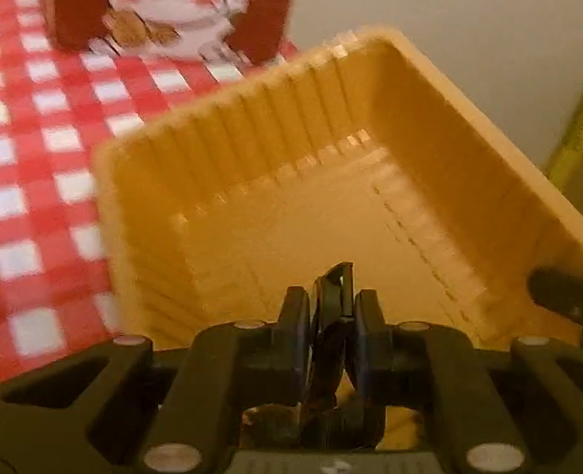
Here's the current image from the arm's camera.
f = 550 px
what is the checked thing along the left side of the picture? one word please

tablecloth

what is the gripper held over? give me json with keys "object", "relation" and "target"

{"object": "gripper", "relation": "over", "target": "orange tray"}

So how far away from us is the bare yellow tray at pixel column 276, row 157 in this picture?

0.377 m.

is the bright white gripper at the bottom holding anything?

the gripper is black, not white

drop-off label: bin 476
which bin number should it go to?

bin 476

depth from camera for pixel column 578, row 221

0.238 m.

